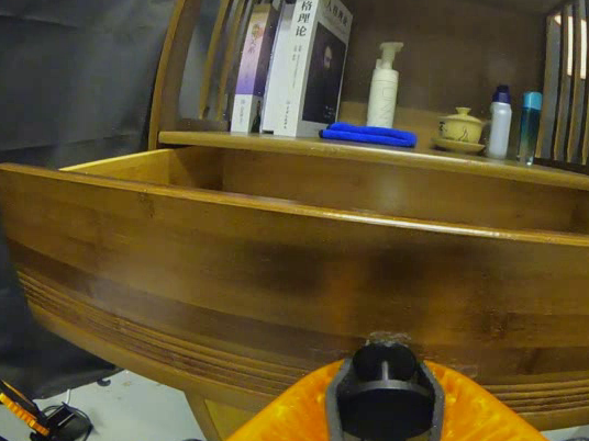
Camera-to-small lidded ceramic cup at (462, 128) range? (in inches) Format: JSON -> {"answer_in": 19.2}
How far into the scene is the white pump bottle at (385, 86), counting from the camera? (in inches) Format: JSON -> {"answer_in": 20.3}
How far is the folded blue cloth at (368, 134) beyond the dark round knob at (385, 393) as seen from the camera? (in inches) Format: JSON -> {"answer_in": 15.7}
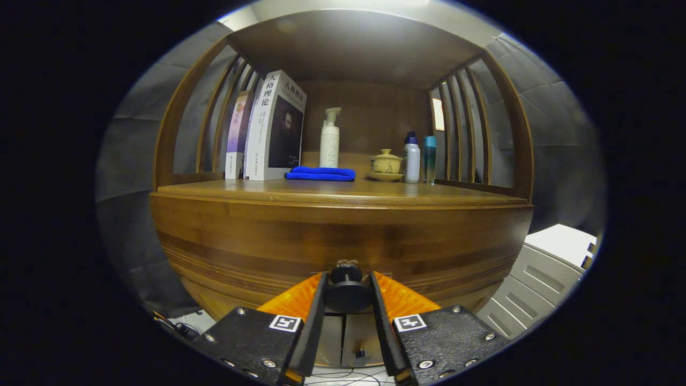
Camera-to-white pump bottle at (329, 138) range? (in inches) Format: JSON -> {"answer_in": 14.5}
How far into the scene is the spot at (342, 197), counting from the camera? (in inches) Format: JSON -> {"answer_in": 5.8}
How far is the slim teal bottle at (430, 151) beyond the folded blue cloth at (320, 173) as seen from the camera? (in inches) Format: JSON -> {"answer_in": 2.2}
